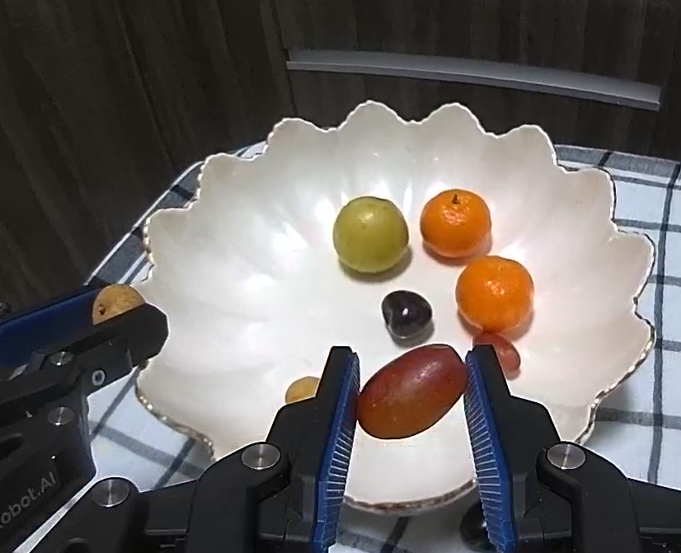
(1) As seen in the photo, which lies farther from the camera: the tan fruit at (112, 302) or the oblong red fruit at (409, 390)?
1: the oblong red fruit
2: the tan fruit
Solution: 2
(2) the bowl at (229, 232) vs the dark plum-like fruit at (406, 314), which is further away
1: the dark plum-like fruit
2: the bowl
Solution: 2
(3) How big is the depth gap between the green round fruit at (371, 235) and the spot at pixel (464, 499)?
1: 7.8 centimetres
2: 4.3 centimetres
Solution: 1
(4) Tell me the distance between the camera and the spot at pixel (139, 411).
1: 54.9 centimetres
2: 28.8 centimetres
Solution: 2
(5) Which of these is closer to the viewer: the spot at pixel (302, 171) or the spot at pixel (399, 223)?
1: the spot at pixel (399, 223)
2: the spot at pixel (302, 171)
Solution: 1
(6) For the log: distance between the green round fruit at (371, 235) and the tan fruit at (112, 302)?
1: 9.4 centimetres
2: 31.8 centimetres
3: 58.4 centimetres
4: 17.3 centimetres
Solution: 4
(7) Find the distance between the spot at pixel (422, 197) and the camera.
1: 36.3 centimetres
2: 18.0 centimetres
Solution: 1
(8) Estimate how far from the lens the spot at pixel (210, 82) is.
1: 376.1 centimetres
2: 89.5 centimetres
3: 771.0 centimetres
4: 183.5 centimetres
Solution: 2
